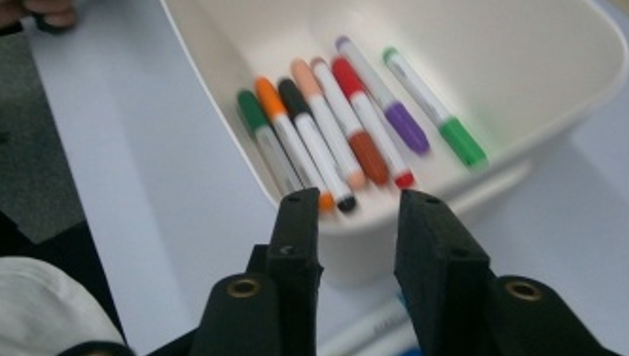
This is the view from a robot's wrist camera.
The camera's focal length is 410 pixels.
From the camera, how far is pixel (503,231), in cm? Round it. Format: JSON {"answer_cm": 30}
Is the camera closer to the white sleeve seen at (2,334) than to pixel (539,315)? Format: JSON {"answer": false}
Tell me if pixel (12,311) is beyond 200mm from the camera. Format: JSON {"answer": true}
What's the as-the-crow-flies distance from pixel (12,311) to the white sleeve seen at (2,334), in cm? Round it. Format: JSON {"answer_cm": 2}
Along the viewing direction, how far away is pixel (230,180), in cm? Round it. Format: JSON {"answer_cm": 34}
